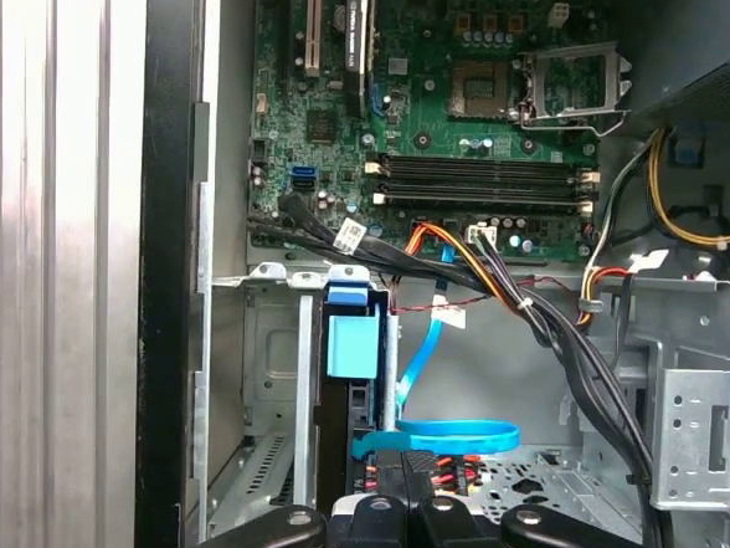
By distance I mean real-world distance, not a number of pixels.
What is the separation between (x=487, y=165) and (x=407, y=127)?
0.203 ft

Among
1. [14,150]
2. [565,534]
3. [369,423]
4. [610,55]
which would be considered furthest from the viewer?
[14,150]

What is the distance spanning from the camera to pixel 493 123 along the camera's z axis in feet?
1.14

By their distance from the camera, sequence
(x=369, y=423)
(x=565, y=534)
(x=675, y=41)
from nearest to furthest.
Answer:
(x=565, y=534), (x=369, y=423), (x=675, y=41)

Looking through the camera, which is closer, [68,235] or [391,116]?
[391,116]

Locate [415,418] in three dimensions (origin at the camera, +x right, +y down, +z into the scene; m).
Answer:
(0.038, 0.109, 0.369)

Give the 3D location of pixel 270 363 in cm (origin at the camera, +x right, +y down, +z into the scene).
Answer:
(-7.0, 6.6, 36.5)

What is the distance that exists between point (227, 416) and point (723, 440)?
0.868 feet

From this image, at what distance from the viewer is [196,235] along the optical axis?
0.651 feet

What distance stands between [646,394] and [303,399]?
0.27m

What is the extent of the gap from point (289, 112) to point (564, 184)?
0.648 feet

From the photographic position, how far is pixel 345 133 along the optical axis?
1.141ft

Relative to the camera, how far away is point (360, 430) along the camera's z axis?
21.5cm

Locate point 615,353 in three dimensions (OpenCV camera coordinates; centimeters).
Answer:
(14.3, 4.5, 27.8)

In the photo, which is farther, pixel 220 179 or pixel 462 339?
pixel 462 339

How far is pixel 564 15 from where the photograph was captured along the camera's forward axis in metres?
0.34

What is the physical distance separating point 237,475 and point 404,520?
20.6 centimetres

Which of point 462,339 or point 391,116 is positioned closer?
point 391,116

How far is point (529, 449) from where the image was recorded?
368 mm

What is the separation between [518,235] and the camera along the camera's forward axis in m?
0.35

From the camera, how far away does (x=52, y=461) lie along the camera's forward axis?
1.220 feet

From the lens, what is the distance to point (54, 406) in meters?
0.37

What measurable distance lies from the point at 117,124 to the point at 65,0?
0.10m
